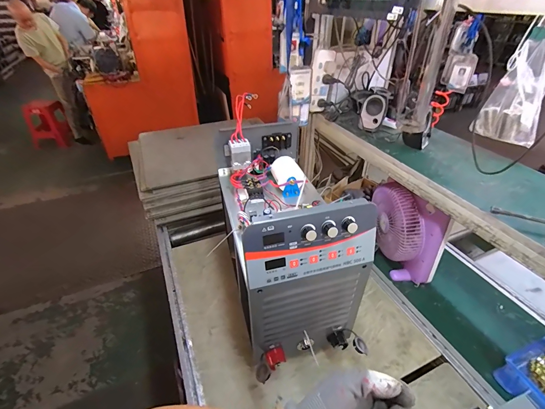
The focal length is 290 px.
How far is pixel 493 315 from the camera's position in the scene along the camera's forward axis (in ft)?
2.848

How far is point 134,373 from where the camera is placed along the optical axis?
155.5 centimetres

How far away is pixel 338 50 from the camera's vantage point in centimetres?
99.9

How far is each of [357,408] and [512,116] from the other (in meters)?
0.908

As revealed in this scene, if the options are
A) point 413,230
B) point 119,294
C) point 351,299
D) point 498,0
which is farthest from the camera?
point 119,294

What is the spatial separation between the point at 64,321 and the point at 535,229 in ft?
7.280

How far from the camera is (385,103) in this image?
0.927m

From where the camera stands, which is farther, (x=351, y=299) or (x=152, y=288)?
(x=152, y=288)

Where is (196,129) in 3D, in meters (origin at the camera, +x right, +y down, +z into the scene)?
(-0.427, -0.424, 1.605)

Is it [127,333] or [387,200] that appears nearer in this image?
[387,200]

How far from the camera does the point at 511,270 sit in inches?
39.32

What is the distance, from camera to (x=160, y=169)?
121.7 cm

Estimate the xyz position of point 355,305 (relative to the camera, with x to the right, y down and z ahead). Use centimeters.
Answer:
(19.5, 23.6, 66.9)

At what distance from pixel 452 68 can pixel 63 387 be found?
2426 millimetres

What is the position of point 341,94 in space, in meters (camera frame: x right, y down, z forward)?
(0.268, -0.428, 1.113)

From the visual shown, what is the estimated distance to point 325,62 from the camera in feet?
3.284

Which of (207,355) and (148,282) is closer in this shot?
(207,355)

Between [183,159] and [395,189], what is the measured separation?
2.946 feet

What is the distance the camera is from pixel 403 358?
29.92 inches

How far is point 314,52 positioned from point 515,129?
65.5 cm

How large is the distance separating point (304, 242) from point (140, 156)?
116.3 cm

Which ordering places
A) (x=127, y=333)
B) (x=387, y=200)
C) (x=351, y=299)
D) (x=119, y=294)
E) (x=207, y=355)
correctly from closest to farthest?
(x=351, y=299) < (x=207, y=355) < (x=387, y=200) < (x=127, y=333) < (x=119, y=294)

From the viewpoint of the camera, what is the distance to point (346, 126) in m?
1.005
